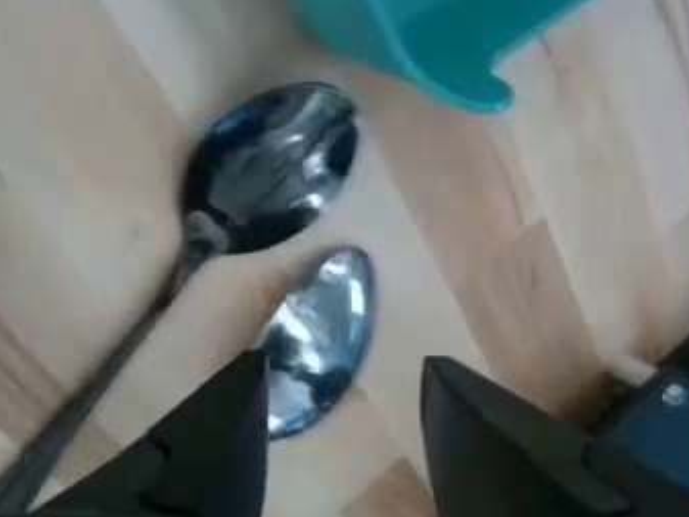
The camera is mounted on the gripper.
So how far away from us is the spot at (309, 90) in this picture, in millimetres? 168 mm from the camera.
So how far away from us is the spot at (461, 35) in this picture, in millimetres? 172 mm from the camera.
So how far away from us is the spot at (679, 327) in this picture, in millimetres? 296 mm from the camera.
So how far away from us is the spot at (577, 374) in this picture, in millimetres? 273 mm from the camera.
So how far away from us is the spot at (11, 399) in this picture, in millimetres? 167 mm from the camera.
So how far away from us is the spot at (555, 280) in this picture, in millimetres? 250 mm from the camera.
